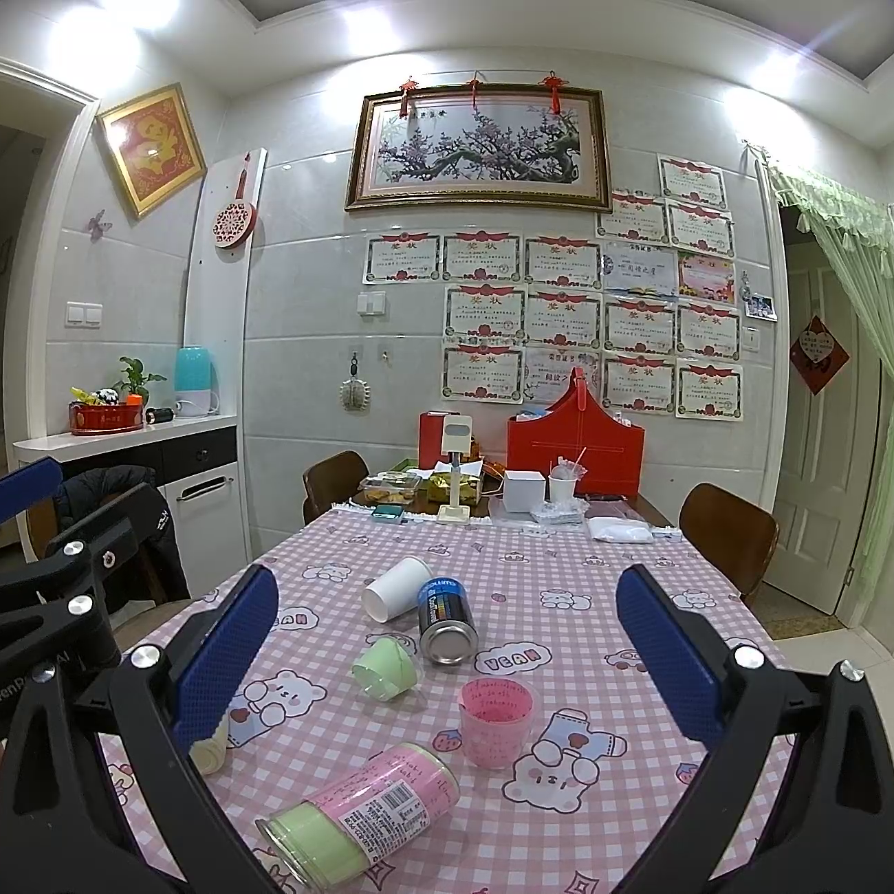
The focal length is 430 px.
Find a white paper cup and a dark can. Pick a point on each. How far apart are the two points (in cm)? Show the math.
White paper cup: at (387, 597), depth ≈ 52.0 cm
Dark can: at (448, 637), depth ≈ 43.3 cm
Offset across the image ≈ 7.9 cm
Depth offset = 52.0 − 43.3 = 8.7 cm
Straight-line distance = √(offset across the image² + depth offset²) = √(7.9² + 8.7²) = 11.8 cm
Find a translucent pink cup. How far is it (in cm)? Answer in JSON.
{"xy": [498, 709], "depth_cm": 33.5}
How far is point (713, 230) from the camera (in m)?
1.187
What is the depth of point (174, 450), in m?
1.245
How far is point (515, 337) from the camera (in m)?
1.390
